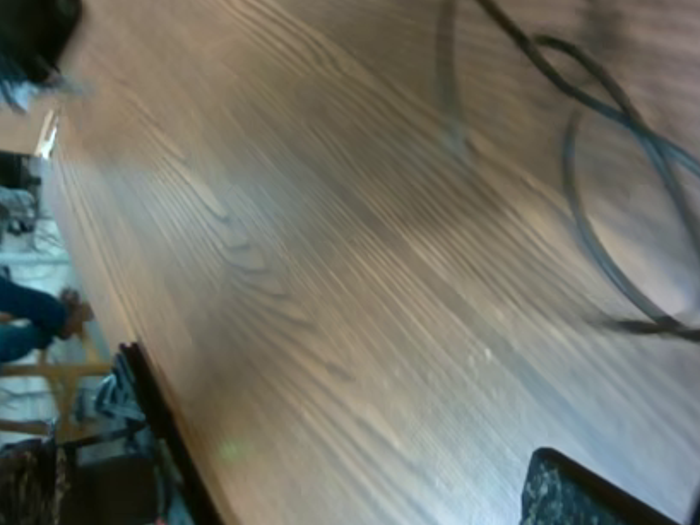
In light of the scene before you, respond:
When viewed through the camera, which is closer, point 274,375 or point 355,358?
point 355,358

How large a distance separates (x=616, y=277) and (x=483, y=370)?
0.080 metres

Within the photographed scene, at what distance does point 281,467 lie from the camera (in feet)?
1.328

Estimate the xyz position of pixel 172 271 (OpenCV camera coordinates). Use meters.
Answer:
(-0.175, 0.008, 0.532)

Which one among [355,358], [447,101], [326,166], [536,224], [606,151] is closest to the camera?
[606,151]

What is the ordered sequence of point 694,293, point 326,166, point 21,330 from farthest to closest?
point 21,330, point 326,166, point 694,293

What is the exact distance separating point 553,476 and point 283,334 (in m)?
0.329

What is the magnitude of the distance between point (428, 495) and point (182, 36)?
46.4 centimetres

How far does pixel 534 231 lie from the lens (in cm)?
27.8

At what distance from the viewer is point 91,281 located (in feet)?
2.231

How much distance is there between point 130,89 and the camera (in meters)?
0.613

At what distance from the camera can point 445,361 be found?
311 millimetres

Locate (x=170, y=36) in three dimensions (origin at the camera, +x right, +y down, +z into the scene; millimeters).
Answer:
(-183, -229, 550)

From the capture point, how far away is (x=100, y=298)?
0.655 metres

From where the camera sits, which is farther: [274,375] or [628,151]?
[274,375]

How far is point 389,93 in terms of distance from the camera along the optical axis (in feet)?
1.136

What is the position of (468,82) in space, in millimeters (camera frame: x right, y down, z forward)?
(63, -97, 308)

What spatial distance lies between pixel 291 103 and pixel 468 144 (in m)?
0.160

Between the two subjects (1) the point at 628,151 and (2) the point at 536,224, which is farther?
(2) the point at 536,224

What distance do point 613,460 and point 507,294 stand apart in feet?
0.284

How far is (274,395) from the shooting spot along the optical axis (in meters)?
0.413

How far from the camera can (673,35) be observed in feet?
0.791

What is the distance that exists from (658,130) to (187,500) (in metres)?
0.431
